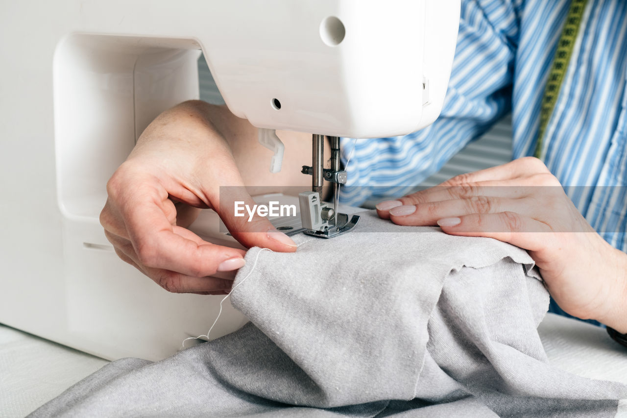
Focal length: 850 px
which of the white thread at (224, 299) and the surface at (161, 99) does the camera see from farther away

Checking the white thread at (224, 299) against the surface at (161, 99), the farther from the camera turns out to be the surface at (161, 99).

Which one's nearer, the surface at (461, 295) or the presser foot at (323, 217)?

Depth-wise, of the surface at (461, 295) and the presser foot at (323, 217), the nearer is the surface at (461, 295).

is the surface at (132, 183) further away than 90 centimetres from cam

no

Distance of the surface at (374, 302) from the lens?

The scene depth at the surface at (374, 302) is 37.0 centimetres.

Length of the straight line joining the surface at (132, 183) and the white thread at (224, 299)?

The distance separating the surface at (132, 183) and the white thread at (224, 299) is roughly 7.3 centimetres.

